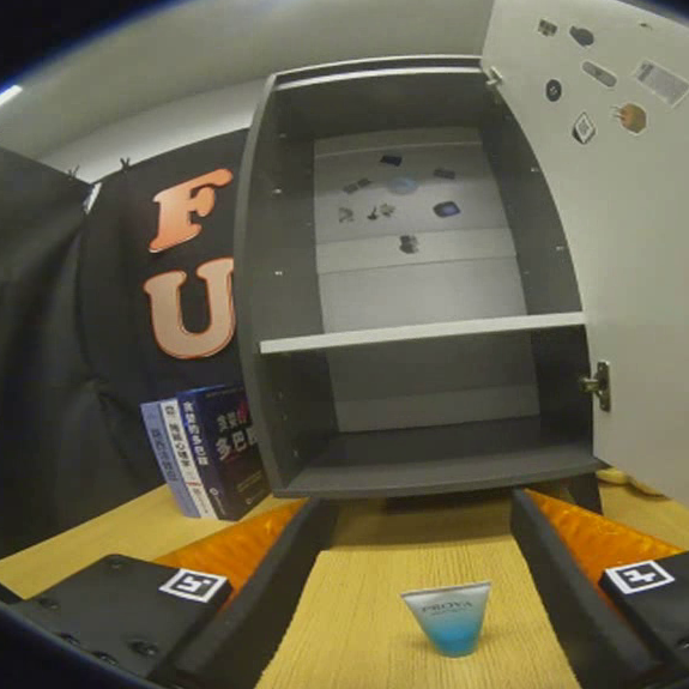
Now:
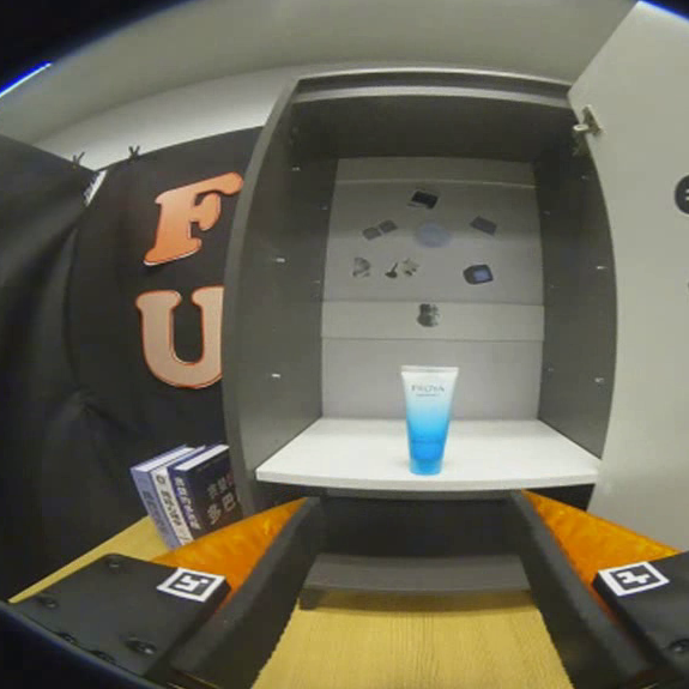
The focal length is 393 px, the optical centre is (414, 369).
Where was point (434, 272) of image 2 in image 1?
[408, 211]
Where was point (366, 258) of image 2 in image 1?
[348, 207]
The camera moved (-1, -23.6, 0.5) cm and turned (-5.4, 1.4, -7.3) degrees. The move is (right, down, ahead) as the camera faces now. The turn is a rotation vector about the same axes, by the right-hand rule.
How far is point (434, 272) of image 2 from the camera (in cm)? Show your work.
Same point in image 1: (408, 211)
Lens distortion: too large to triangulate
Depth by eye ≈ 67.8 cm
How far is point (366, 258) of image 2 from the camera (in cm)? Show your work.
Same point in image 1: (348, 207)
Lens distortion: too large to triangulate
Depth by eye ≈ 67.2 cm
